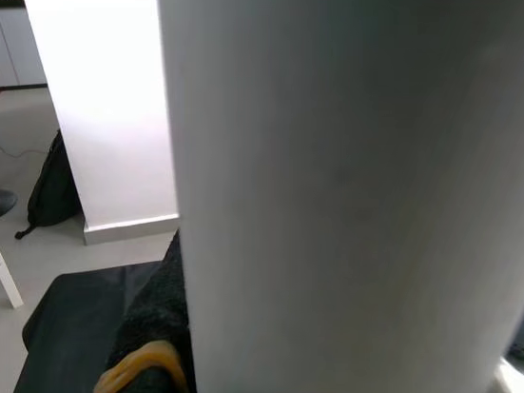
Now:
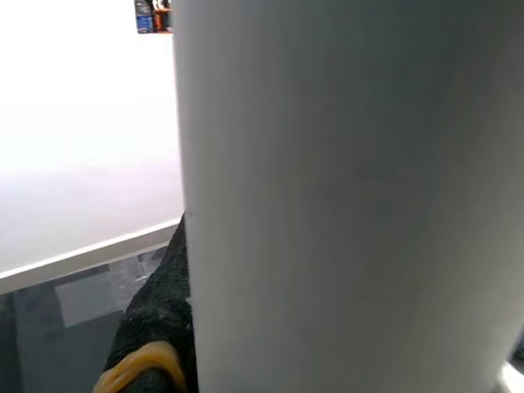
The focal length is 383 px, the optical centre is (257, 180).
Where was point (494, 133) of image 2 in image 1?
out of view
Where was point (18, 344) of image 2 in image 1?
hidden
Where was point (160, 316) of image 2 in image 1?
on the gripper
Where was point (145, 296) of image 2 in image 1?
on the gripper
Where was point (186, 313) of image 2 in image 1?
on the gripper
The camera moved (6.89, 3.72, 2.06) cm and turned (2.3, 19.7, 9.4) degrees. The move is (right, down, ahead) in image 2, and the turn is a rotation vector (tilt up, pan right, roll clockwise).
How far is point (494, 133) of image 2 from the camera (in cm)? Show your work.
Match in image 1: out of view, so can't triangulate
Depth by eye ≈ 3.6 cm
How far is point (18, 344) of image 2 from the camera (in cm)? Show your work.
Match in image 1: hidden, so can't triangulate
Depth by eye ≈ 28.7 cm
